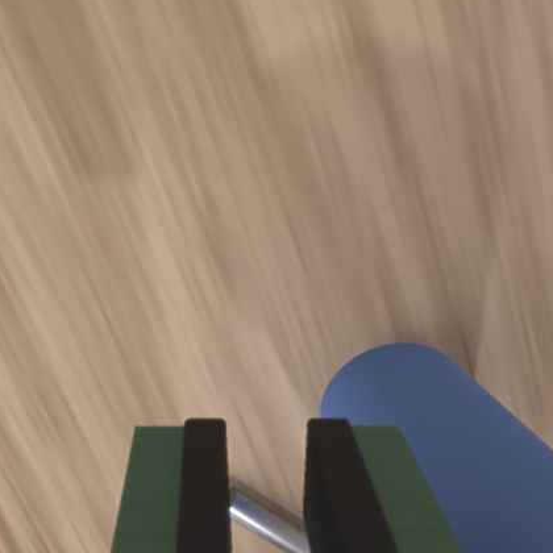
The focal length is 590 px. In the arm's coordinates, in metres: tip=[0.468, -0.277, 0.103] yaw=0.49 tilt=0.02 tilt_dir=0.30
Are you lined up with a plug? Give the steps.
Plug: at (266, 523)
Where the gripper would land: (237, 303)
Offset right in the image ≈ 0.010 m
Offset up in the image ≈ -0.075 m
Image right, in the arm's axes = (cos(yaw), sin(yaw)) = (cos(0.49), sin(0.49)) = (0.882, 0.471)
Image up, in the arm's axes = (-sin(yaw), cos(yaw)) = (-0.471, 0.882)
Move = offset right × image right + offset up × image up = 0.010 × (0.882, 0.471) + (-0.075) × (-0.471, 0.882) = (0.044, -0.061) m
New position = tip + move = (0.468, -0.277) + (0.044, -0.061) = (0.512, -0.338) m
Distance to move = √(0.044² + (-0.061)²) = 0.075 m
Lined up (within 0.02 m)? 0.075 ≥ 0.02, so no
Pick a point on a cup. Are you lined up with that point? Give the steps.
Cup: at (475, 456)
Where the gripper would land: (237, 303)
Offset right in the image ≈ 0.046 m
Offset up in the image ≈ -0.009 m
Image right, in the arm's axes = (cos(yaw), sin(yaw)) = (cos(0.49), sin(0.49)) = (0.882, 0.471)
Image up, in the arm's axes = (-sin(yaw), cos(yaw)) = (-0.471, 0.882)
Move = offset right × image right + offset up × image up = 0.046 × (0.882, 0.471) + (-0.009) × (-0.471, 0.882) = (0.045, 0.014) m
New position = tip + move = (0.468, -0.277) + (0.045, 0.014) = (0.513, -0.263) m
Distance to move = √(0.045² + 0.014²) = 0.047 m
Lined up (within 0.02 m)? 0.047 ≥ 0.02, so no
